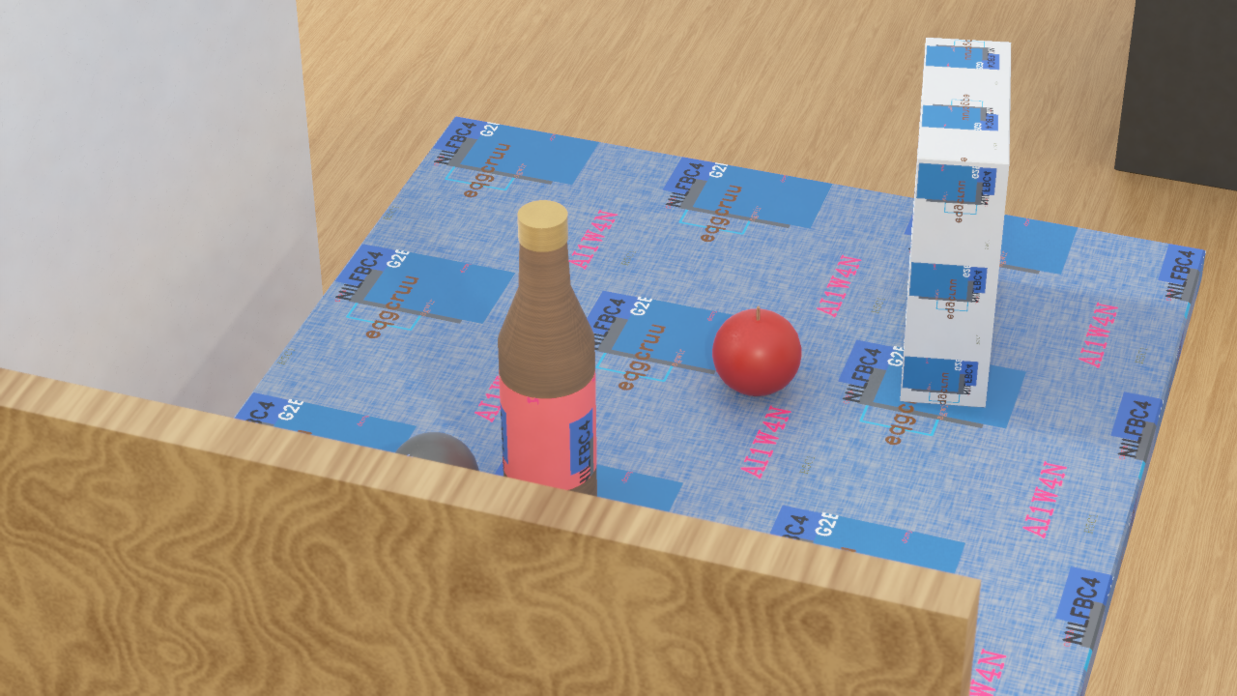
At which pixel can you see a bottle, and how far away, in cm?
(547, 363), 158.8 cm

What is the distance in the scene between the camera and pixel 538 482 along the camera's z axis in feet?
5.392

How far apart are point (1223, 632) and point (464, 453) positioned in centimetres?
151.5

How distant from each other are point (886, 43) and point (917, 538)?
239.5cm

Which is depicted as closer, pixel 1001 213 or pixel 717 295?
pixel 1001 213

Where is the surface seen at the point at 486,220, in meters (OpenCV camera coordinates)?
(-0.099, -0.095, 1.963)

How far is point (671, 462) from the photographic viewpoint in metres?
1.733

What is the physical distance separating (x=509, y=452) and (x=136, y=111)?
416mm

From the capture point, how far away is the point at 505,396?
161.9cm

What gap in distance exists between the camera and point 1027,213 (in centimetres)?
361.1

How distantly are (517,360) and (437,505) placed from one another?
0.691 m

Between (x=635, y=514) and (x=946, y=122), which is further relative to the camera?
(x=946, y=122)

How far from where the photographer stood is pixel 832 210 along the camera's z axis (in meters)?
1.971

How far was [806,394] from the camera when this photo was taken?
5.875ft

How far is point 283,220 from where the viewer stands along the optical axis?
2.143m

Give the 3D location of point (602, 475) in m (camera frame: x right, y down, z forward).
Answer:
(-0.010, 0.084, 1.723)

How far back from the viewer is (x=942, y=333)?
1.744 m

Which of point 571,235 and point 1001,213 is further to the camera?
point 571,235
